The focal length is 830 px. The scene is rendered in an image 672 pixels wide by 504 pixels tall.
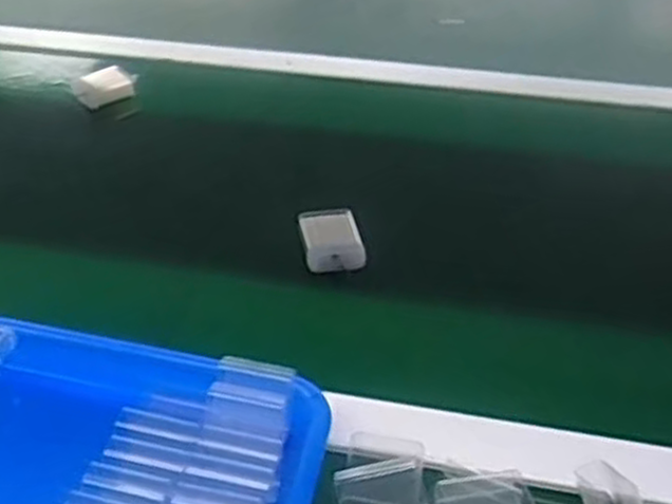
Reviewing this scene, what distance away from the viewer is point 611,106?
0.834 m

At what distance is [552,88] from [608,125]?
0.068 metres

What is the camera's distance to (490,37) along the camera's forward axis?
1109 millimetres

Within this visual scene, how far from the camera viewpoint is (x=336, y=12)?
104.0cm

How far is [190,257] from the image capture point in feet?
2.582

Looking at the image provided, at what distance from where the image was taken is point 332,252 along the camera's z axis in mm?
608

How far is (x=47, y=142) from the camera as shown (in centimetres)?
78.0

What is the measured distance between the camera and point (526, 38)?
1.140 m

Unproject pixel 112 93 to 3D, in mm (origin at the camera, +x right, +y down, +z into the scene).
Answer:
(-215, -151, 775)

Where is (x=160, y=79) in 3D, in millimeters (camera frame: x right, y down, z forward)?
(-175, -169, 802)

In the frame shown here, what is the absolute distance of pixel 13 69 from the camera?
33.06 inches

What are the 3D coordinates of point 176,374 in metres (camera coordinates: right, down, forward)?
(-0.098, 0.074, 0.495)

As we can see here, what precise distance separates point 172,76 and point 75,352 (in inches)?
15.12

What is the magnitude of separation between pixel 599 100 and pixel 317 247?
37.8 cm

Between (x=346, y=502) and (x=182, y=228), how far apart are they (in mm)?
400

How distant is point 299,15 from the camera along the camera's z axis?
105.2 cm
